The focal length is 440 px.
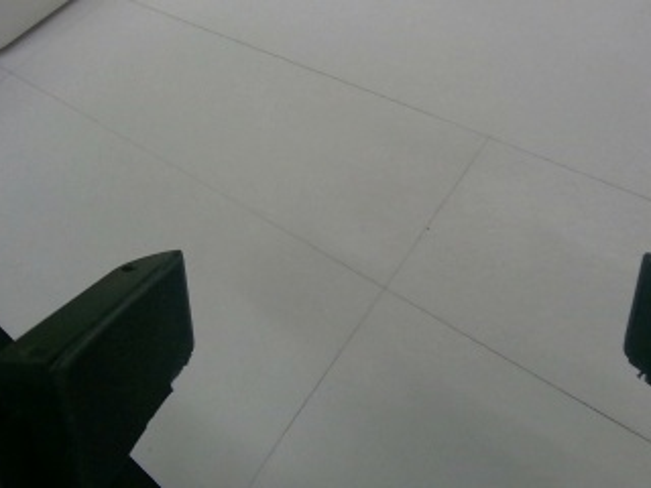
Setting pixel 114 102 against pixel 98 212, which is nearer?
pixel 98 212

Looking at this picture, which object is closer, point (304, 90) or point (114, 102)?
point (304, 90)

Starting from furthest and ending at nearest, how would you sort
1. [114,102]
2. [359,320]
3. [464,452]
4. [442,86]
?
[114,102] → [442,86] → [359,320] → [464,452]

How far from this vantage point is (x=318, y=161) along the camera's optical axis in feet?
0.738

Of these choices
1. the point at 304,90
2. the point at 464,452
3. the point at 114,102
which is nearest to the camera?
the point at 464,452

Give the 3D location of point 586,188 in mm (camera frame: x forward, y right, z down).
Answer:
(184, 115, -25)

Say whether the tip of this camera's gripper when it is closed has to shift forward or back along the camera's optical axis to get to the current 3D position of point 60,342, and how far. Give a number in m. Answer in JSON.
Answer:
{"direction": "back", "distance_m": 0.049}

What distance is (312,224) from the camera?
0.209m

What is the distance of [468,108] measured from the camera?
22.0 cm

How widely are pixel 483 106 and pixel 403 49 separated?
0.063 m

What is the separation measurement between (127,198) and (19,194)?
69 mm

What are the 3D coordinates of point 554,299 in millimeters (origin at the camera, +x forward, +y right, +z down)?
(166, 90, 22)

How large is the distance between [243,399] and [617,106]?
0.709ft

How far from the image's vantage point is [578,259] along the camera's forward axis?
0.171 meters

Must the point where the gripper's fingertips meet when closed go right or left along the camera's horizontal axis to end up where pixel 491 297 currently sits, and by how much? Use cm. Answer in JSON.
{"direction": "right", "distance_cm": 4.8}

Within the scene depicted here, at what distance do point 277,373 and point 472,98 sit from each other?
6.46 inches

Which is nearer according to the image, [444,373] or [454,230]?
[444,373]

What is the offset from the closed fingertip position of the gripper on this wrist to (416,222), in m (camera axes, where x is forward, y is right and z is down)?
(0.085, 0.022, -0.016)

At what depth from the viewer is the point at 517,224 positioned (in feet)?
0.605

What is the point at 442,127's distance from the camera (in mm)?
218

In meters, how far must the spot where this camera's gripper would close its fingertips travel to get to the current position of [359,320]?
0.075

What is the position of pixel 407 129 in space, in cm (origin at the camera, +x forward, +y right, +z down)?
(22.2, 4.2, -5.8)

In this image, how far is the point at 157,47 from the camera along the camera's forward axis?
299 millimetres

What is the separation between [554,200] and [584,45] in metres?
0.101

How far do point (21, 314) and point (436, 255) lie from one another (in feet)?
0.643

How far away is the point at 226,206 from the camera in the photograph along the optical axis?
225mm

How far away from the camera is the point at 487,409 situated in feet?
0.507
